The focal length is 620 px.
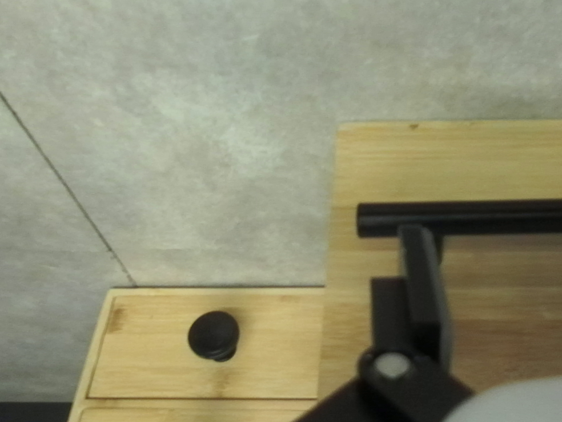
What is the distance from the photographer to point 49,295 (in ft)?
1.551

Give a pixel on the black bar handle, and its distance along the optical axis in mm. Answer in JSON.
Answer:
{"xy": [544, 217], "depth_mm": 213}

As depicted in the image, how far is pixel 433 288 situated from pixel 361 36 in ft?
0.533

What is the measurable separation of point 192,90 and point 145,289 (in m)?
0.190

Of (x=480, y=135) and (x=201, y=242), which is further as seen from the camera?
(x=201, y=242)

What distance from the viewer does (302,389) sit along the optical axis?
0.374 m

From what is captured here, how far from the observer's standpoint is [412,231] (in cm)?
13.7

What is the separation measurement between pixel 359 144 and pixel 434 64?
0.050 metres

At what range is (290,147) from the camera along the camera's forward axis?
315 mm

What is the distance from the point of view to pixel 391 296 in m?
0.129

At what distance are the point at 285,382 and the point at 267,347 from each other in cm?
2.7

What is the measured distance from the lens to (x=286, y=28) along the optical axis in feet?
0.843

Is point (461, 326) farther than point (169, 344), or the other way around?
point (169, 344)

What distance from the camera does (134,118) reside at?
0.313 m

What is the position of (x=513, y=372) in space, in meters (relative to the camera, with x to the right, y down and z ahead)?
(0.086, 0.060, 0.215)

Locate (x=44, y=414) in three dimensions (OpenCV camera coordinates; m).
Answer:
(-0.247, 0.216, 0.691)

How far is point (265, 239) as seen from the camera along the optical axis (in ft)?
1.241

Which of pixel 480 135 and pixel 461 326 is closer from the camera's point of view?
pixel 461 326
